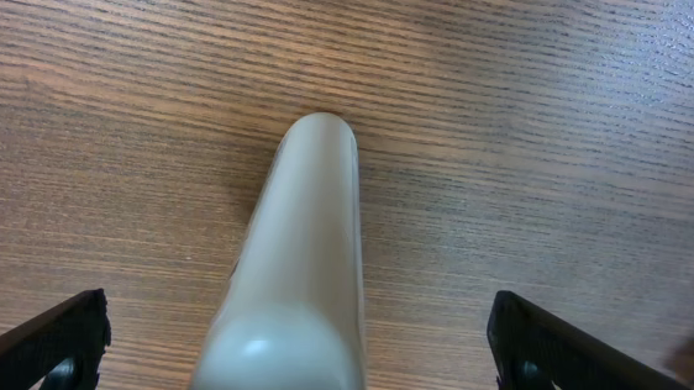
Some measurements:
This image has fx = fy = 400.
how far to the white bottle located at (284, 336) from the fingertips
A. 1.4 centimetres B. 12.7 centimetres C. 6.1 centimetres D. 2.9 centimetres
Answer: D
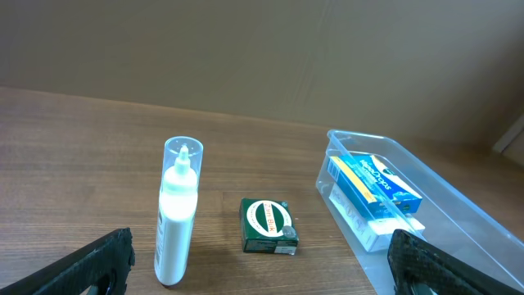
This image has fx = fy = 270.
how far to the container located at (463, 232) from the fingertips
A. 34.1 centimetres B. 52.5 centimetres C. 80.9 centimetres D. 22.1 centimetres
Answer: A
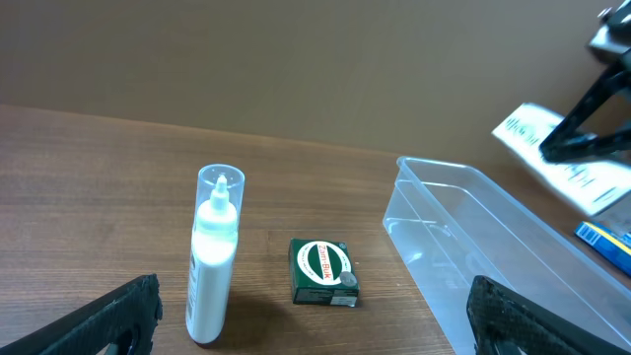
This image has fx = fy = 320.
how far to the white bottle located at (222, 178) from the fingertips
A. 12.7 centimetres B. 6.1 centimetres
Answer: A
